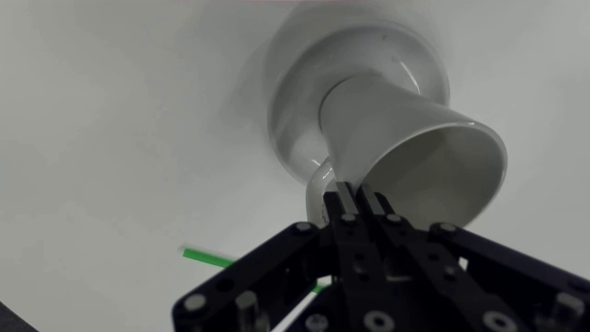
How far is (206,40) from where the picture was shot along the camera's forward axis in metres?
0.234

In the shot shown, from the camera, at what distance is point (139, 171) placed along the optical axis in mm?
278

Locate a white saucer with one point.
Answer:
(299, 110)

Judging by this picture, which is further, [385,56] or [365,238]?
[385,56]

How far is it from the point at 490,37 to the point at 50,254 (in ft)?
1.452

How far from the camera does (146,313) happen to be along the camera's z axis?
360 mm

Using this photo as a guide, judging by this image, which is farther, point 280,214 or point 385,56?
point 280,214

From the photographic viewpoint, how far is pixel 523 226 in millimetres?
339

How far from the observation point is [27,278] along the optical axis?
32.5cm

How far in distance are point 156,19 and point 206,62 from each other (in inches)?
1.72

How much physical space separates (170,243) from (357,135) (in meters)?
0.233

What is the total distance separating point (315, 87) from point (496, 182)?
0.143m

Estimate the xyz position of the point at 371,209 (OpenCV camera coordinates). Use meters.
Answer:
(0.035, 0.019, 0.135)

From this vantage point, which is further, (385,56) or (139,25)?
(385,56)

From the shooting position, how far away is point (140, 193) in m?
0.288

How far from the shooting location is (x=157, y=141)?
0.267 m

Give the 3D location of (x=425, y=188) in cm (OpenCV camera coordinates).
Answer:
(9.1, 1.6, 21.3)

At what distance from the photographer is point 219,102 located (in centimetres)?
25.5

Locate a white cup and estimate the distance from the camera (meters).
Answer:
(364,121), 0.176 meters
